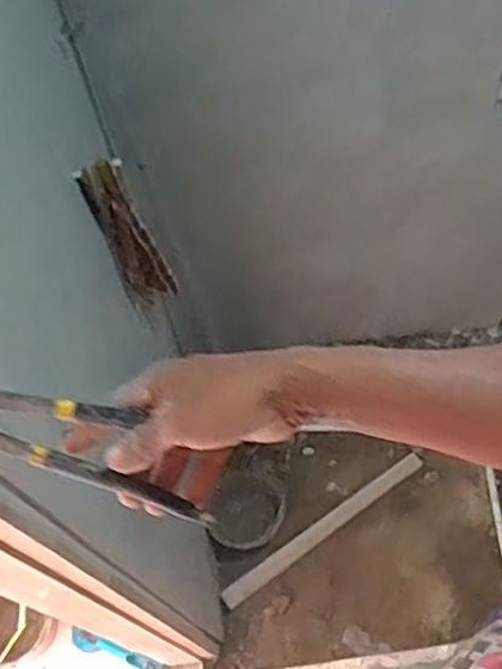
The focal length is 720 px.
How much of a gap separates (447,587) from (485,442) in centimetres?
216.0

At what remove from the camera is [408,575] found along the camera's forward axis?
93.03 inches

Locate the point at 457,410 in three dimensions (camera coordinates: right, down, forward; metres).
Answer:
(0.125, 0.045, 0.425)

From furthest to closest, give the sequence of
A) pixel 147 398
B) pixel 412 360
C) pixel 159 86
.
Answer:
pixel 159 86 > pixel 147 398 > pixel 412 360

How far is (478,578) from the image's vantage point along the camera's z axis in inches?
91.92

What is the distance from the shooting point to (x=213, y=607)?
2.218 metres

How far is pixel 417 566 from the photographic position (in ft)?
7.741

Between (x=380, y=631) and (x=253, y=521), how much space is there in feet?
1.933

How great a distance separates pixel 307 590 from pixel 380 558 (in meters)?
0.277

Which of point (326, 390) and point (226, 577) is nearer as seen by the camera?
point (326, 390)

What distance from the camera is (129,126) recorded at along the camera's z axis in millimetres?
2272

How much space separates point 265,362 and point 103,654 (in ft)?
6.706

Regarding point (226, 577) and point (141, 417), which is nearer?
point (141, 417)

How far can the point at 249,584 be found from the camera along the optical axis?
2.276 meters

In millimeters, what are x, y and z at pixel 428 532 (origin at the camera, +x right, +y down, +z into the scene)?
(603, 671, 2339)

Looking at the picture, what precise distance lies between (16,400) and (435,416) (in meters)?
0.263

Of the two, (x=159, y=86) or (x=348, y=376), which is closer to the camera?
(x=348, y=376)

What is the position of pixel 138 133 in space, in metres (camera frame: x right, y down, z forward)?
(-0.309, -0.559, 2.321)

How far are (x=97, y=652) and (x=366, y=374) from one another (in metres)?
2.064

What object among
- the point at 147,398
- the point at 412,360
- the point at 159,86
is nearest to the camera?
the point at 412,360

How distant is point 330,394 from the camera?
1.416 feet

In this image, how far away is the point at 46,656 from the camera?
2162 millimetres

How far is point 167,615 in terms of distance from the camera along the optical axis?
1.557m
